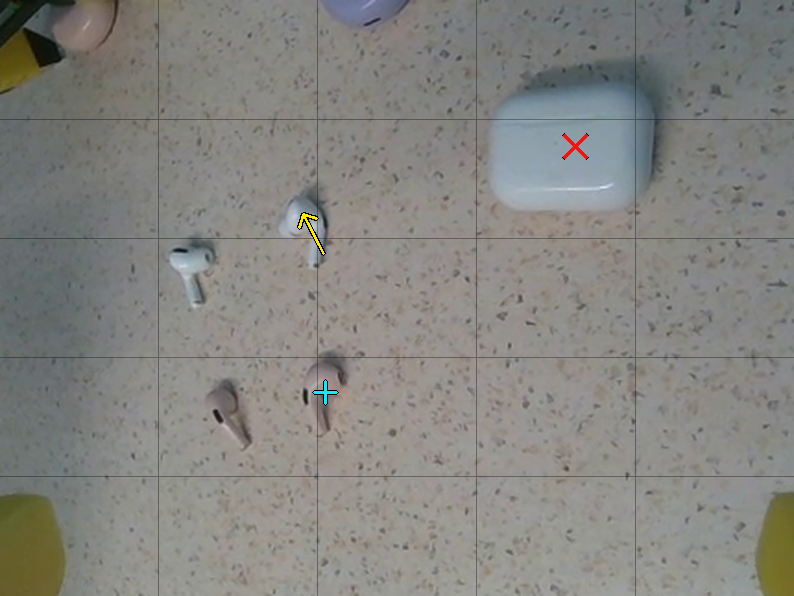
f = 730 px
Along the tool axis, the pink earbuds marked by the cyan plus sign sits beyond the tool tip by 7.6 inches.
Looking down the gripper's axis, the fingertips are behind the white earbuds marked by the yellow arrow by 9.3 inches.
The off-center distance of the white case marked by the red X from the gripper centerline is 2.3 inches to the right.
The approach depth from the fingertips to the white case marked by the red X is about 6.8 inches.
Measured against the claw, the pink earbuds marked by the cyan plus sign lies left.
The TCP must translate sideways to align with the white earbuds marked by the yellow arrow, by 1.7 inches to the left.
